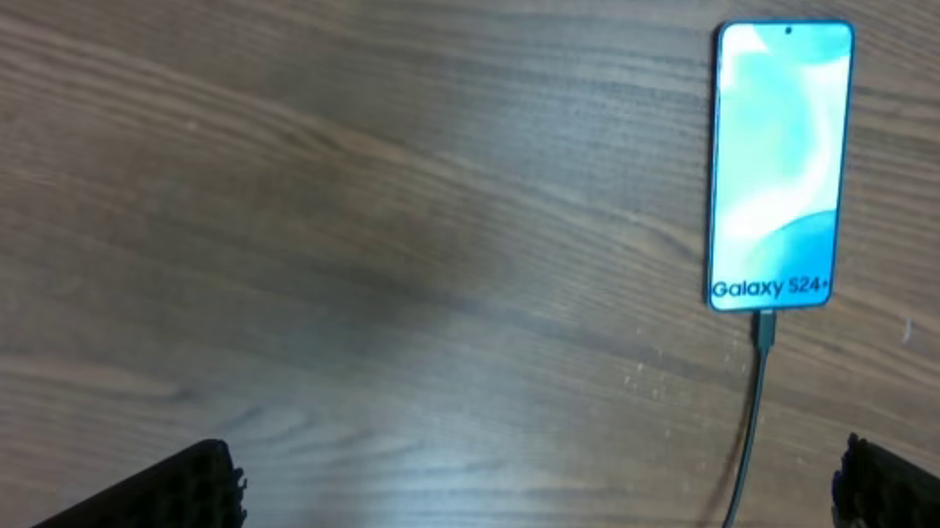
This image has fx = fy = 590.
the phone at (x=784, y=58) depth (centimetres): 30.8
object length the phone at (x=784, y=58) (centimetres): 15.5
